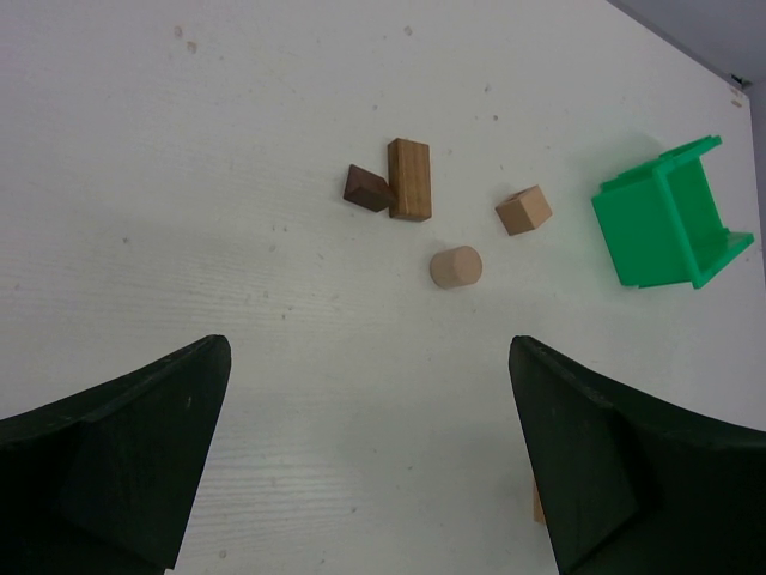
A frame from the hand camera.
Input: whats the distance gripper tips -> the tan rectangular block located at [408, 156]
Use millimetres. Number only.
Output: 240
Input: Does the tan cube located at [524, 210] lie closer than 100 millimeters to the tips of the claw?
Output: No
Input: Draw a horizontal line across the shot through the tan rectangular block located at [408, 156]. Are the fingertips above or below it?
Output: Below
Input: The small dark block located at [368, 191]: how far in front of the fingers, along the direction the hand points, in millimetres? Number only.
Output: 188
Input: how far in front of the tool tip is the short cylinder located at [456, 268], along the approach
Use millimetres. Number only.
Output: 162
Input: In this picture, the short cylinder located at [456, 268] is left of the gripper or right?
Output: right
